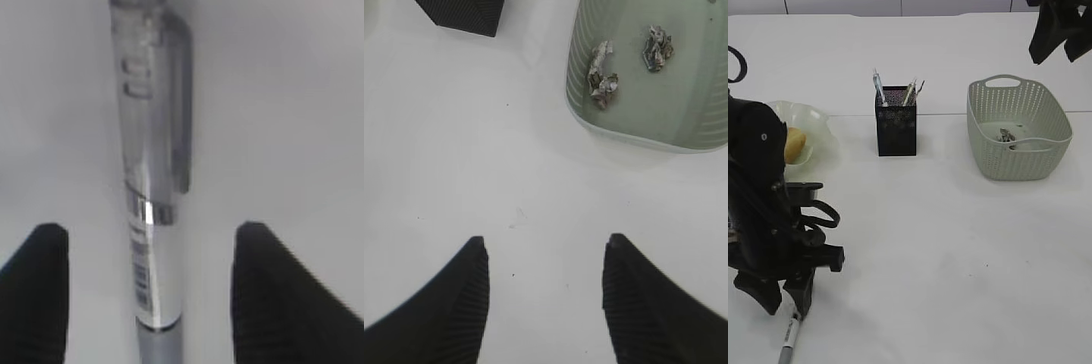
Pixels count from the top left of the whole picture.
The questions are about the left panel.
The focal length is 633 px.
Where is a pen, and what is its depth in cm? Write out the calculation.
Position in the image: (152, 241)
Edges: (125, 181), (190, 176)
Size in pixels = sqrt((190 - 125)^2 + (181 - 176)^2) = 65 px
Actual size ≈ 1.4 cm
Distance from the camera = focal length * actual size / size in pixels = 633 * 1.4 / 65 = 13.6 cm
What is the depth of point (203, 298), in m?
0.165
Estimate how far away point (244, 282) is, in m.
0.107
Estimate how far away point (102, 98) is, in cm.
13.2
